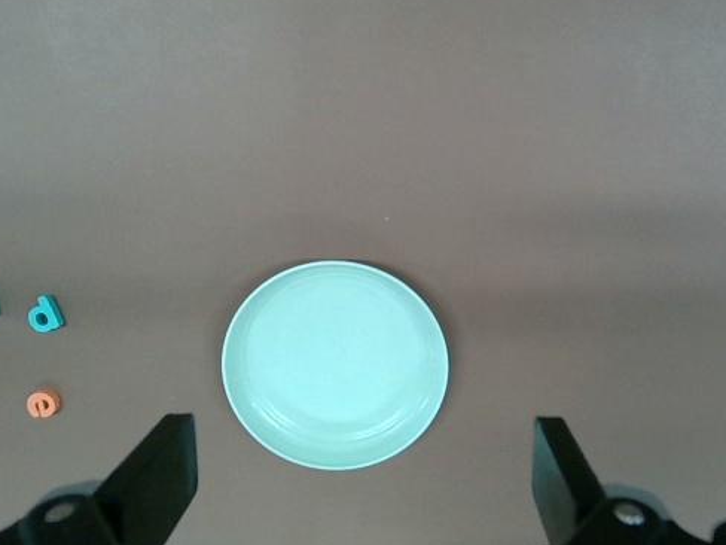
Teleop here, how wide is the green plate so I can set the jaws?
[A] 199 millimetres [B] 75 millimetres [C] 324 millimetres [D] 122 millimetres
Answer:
A
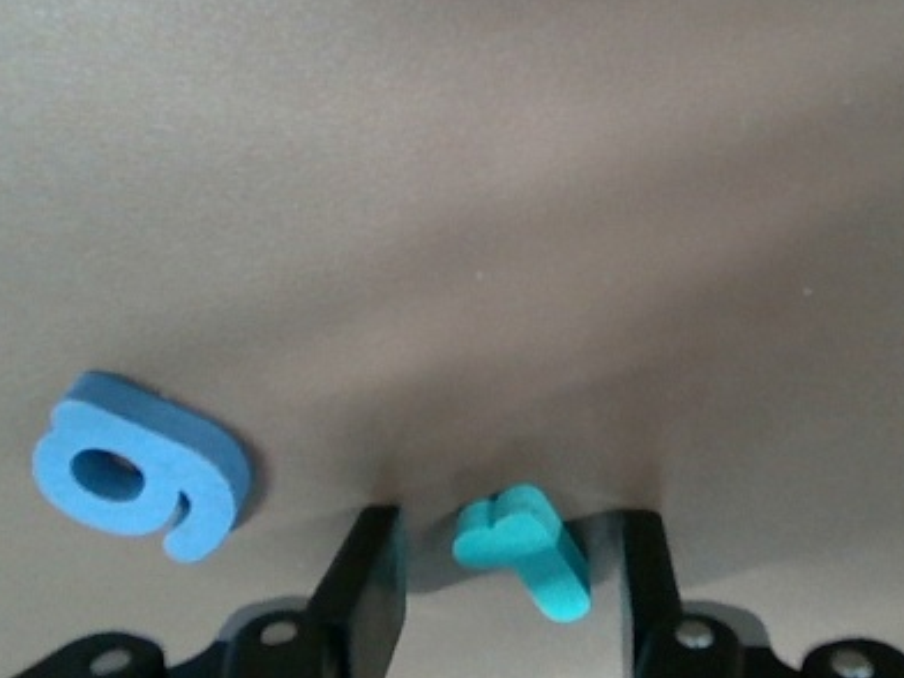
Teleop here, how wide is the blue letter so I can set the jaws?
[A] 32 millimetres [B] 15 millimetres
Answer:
A
